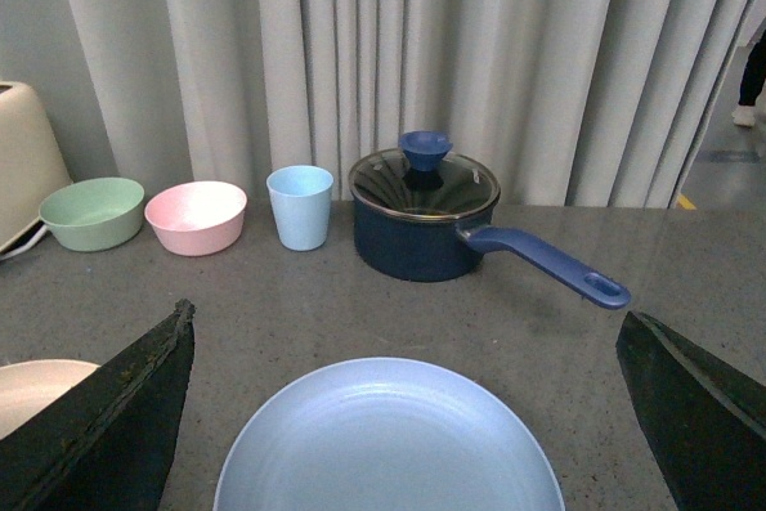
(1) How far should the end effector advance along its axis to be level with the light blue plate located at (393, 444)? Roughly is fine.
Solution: Around 16 cm to go.
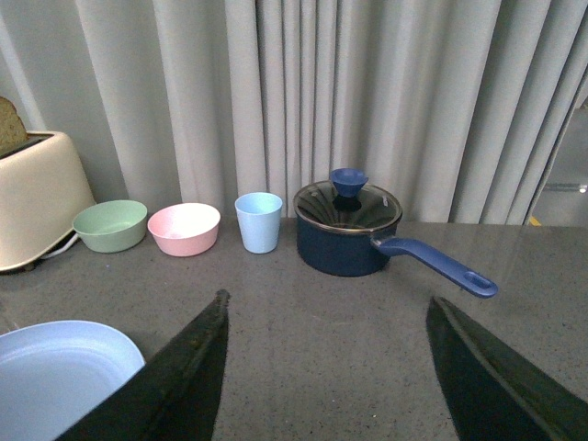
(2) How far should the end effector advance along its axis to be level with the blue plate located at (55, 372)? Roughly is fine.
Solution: Around 18 cm to go.
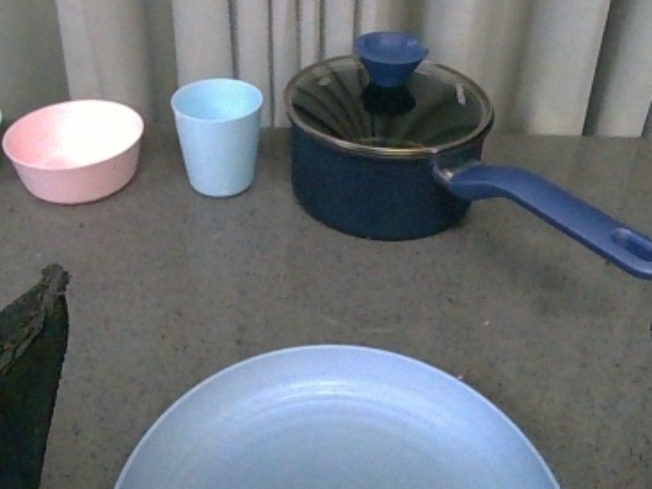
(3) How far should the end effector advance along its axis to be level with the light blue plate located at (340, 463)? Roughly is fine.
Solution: Around 16 cm to go.
